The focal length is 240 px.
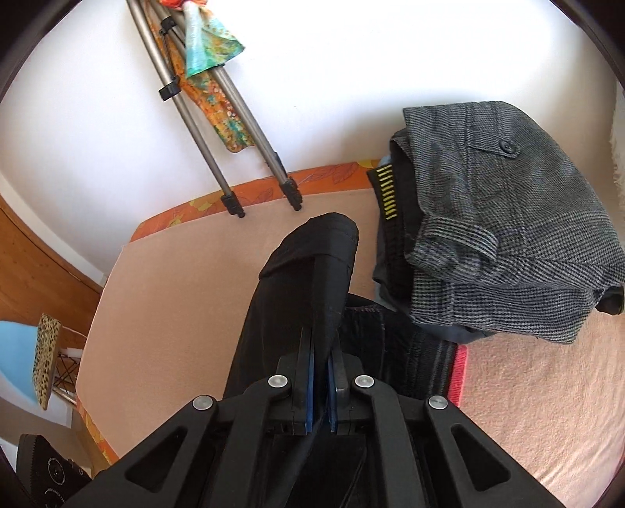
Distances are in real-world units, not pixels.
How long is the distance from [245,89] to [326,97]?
13.0 cm

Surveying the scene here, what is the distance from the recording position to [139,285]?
0.432 m

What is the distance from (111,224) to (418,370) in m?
0.915

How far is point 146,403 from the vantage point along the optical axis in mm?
280

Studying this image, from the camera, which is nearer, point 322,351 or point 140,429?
point 322,351

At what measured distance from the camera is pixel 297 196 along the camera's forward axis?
35.4 cm

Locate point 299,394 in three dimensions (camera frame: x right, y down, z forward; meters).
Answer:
(-0.005, 0.038, 0.072)

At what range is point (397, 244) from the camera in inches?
9.08

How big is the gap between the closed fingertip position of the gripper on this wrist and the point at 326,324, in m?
0.027

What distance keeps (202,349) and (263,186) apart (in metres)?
0.318

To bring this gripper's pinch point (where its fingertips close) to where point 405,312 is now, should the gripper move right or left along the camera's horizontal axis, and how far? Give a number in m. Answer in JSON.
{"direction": "right", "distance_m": 0.080}

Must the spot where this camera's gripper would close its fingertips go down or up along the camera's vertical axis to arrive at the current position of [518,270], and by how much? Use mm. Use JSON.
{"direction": "up", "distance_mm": 39}

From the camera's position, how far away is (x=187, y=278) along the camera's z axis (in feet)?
1.264

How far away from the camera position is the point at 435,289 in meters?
0.171

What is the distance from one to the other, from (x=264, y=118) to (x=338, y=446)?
1.484 ft

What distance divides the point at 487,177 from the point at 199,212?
540 mm

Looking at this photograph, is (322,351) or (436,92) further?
(436,92)

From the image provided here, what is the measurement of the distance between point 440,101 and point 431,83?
3.5 cm

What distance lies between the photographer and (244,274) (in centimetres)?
34.5

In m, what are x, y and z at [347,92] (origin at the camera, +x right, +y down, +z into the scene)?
(0.048, -0.279, 0.298)

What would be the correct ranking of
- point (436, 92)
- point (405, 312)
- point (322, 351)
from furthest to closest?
point (436, 92) > point (405, 312) > point (322, 351)

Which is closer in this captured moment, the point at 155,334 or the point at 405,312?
the point at 405,312

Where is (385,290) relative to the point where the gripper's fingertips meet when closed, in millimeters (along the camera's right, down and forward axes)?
(66, -21, 103)

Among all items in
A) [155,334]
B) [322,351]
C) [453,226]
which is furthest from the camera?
[155,334]

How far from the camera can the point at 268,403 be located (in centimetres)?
6.6

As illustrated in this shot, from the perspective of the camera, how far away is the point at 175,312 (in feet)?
1.155

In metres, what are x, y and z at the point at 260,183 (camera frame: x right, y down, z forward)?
(-0.111, -0.183, 0.462)
